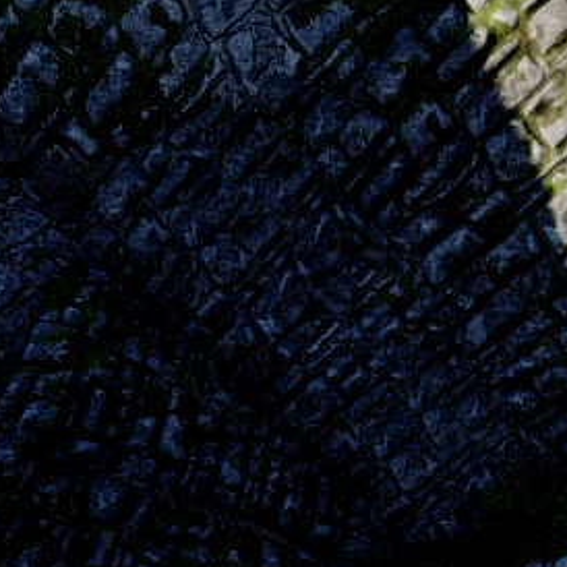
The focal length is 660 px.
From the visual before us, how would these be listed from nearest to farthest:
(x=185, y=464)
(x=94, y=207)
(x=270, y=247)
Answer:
(x=185, y=464) → (x=270, y=247) → (x=94, y=207)

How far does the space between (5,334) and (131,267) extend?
1933 mm

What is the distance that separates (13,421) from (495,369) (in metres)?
5.63

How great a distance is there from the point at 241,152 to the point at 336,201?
1379 millimetres

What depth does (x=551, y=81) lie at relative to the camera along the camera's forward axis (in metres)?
7.40

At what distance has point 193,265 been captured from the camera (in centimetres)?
971

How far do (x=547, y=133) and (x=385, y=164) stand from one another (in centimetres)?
193

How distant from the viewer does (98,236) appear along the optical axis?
33.2ft

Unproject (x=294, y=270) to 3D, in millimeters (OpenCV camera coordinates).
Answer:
(205, -121, 9301)

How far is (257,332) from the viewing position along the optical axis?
375 inches

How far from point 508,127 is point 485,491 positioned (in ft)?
15.4

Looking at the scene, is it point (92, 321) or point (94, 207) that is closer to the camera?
point (92, 321)

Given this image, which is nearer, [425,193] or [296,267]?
[425,193]

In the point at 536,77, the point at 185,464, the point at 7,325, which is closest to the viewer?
the point at 536,77

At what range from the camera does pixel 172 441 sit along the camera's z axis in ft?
26.9

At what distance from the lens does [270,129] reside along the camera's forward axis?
9077 millimetres

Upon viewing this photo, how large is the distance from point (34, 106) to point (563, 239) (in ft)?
23.4

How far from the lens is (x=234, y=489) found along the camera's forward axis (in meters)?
8.19

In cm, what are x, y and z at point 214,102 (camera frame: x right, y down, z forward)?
(-75, -214, 929)

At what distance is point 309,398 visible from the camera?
9.28 meters

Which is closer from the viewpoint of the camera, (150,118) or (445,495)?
(445,495)

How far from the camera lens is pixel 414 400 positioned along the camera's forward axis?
8790 millimetres

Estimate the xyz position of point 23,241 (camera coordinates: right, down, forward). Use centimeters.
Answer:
(-323, -41, 975)
